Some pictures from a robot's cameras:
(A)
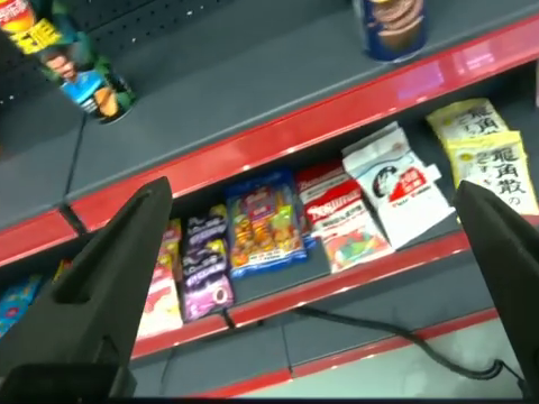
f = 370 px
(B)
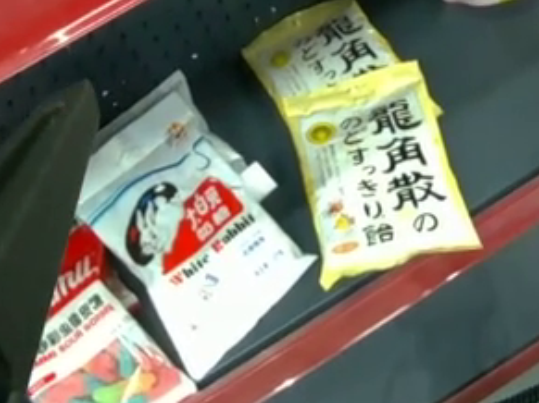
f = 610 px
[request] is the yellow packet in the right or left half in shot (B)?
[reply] right
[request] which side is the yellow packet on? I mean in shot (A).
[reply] right
